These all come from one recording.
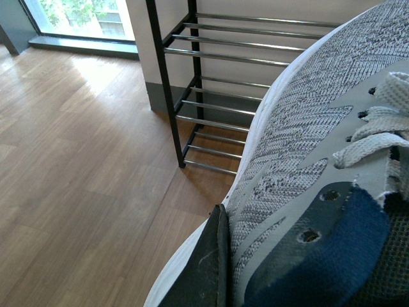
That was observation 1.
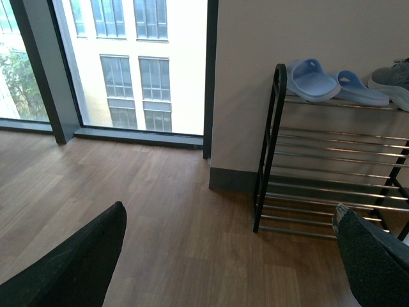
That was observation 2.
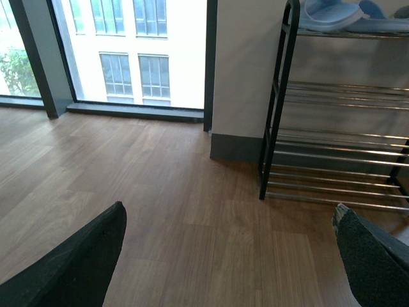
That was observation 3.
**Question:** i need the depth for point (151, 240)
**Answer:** Approx. 72.0 cm

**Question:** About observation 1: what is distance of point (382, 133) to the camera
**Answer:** Approx. 7.3 cm

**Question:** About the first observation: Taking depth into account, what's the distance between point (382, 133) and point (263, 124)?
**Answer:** Approx. 5.8 cm

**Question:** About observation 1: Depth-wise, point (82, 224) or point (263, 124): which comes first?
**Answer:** Point (263, 124)

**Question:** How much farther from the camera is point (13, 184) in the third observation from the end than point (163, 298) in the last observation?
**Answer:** 26.0 cm

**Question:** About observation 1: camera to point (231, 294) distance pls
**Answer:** Approx. 6.8 cm

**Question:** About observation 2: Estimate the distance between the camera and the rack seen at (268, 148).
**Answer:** Approx. 69.3 cm

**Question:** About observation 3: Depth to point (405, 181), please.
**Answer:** Approx. 97.8 cm

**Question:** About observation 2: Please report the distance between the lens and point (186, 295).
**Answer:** Approx. 63.0 cm

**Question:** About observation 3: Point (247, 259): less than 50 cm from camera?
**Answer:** No

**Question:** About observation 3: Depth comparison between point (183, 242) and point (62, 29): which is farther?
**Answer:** Point (62, 29)

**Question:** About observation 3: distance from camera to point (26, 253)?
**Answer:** Approx. 67.2 cm

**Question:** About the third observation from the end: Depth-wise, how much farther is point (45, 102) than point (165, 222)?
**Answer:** Approx. 43.6 cm

